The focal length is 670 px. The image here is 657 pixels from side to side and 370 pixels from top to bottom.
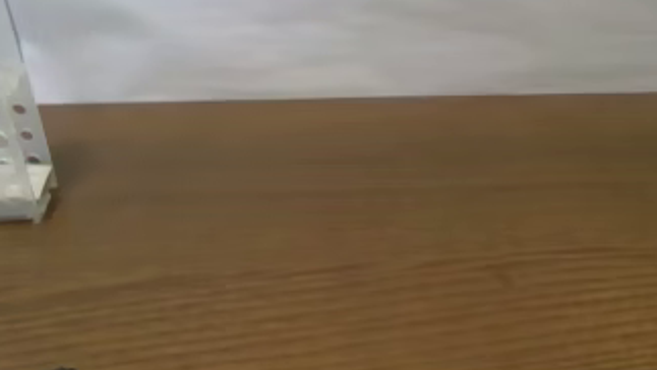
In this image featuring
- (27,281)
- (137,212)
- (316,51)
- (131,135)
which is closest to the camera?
(27,281)

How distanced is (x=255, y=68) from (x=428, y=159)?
190 mm

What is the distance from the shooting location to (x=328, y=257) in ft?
1.384

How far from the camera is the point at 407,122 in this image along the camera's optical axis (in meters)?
0.588

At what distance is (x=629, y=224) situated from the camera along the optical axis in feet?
1.446

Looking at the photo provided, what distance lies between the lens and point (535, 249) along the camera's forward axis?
16.56 inches

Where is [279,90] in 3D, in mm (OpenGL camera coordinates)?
(-43, 87, -630)

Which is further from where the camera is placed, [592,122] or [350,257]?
[592,122]

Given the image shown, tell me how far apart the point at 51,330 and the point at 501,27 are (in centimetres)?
44.7

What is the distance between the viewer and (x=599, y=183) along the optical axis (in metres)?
0.491

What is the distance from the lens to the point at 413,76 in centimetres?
62.9

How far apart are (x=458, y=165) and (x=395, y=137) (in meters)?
0.070

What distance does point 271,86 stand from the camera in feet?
2.062

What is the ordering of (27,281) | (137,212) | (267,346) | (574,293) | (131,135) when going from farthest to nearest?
1. (131,135)
2. (137,212)
3. (27,281)
4. (574,293)
5. (267,346)

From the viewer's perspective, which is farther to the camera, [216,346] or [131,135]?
[131,135]

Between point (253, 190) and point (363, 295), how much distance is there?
0.468 ft

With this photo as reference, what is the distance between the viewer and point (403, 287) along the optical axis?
0.393 metres

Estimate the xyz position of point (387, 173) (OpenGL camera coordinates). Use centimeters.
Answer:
(4.6, 0.8, -51.0)

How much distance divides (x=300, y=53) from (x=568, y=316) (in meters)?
0.354

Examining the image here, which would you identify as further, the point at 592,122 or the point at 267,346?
the point at 592,122

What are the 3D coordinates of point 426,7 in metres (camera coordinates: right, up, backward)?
(0.089, 0.159, -0.596)

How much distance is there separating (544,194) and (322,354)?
224 mm

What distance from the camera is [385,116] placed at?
59.7cm
